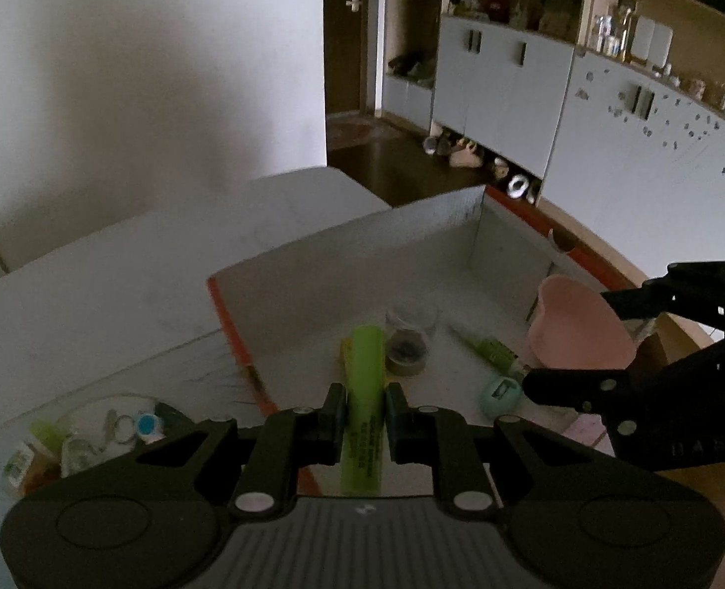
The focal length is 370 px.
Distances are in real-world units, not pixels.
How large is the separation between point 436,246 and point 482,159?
7.098 ft

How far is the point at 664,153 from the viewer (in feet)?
3.751

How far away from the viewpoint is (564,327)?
0.181 metres

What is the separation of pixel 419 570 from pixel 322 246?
0.267m

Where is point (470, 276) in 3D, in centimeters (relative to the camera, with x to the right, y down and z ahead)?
(12.1, -2.1, 41.0)

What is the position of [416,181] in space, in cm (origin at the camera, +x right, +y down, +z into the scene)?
(32.0, -68.1, 215.3)

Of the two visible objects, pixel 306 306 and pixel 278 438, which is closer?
pixel 278 438

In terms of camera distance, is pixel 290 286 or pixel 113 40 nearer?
pixel 290 286

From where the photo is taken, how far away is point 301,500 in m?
0.058

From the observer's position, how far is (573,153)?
158.3 cm

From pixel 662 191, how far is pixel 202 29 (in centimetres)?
188.3

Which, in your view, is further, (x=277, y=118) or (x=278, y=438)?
(x=277, y=118)

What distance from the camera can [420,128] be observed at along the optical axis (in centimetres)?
258.8

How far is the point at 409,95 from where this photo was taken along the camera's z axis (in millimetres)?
2514

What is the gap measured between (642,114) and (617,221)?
0.564 m

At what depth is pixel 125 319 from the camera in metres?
0.359

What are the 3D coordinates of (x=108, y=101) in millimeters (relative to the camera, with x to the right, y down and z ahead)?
(-739, -569, 790)

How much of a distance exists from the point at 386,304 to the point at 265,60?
40.24 inches

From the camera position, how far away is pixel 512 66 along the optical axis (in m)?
1.662

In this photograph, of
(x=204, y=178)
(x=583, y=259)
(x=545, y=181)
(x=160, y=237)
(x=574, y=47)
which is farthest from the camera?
(x=545, y=181)

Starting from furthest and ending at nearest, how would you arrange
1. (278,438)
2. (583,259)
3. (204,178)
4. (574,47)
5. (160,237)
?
1. (574,47)
2. (204,178)
3. (160,237)
4. (583,259)
5. (278,438)

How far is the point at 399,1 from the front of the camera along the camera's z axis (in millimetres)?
2213

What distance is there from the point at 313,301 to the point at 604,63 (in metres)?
1.809
